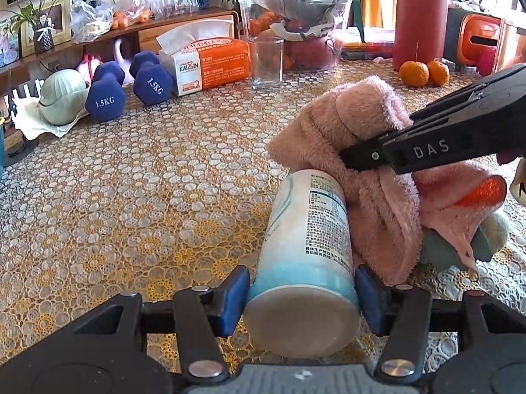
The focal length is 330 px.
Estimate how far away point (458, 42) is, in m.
0.591
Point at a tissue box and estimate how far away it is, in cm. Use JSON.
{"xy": [207, 62], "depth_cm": 46.6}
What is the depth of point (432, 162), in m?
0.152
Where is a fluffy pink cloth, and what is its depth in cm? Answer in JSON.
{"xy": [389, 207], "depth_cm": 18.9}
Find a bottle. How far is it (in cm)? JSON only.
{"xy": [301, 310], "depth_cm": 11.1}
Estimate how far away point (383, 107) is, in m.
0.185
